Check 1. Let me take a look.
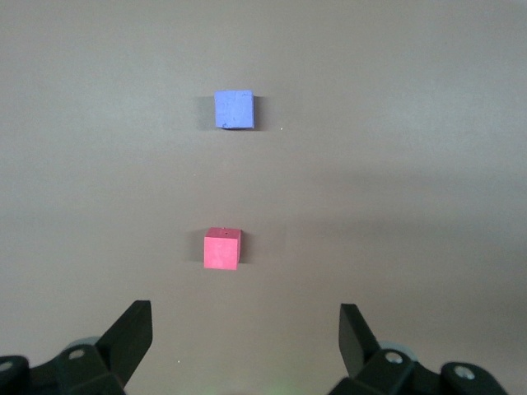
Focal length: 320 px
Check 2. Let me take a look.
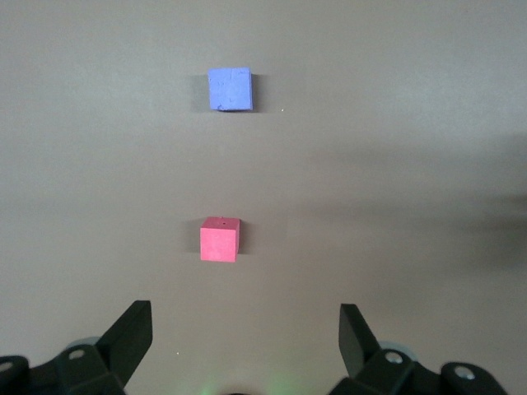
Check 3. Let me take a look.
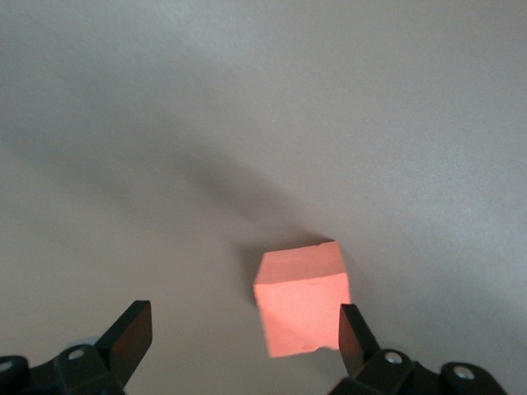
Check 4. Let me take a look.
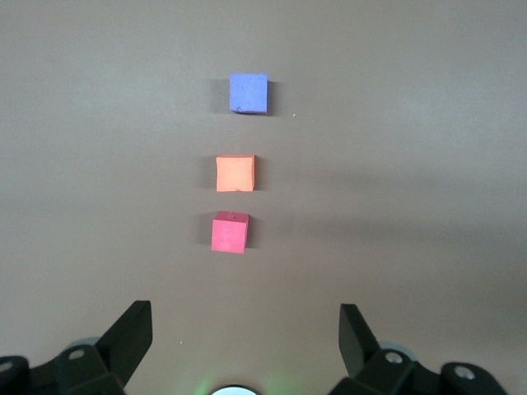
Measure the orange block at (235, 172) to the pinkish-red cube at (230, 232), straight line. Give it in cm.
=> roughly 11 centimeters
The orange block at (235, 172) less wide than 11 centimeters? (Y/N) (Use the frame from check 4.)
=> Y
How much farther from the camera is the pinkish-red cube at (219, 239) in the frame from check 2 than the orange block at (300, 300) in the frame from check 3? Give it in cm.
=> 32 centimeters
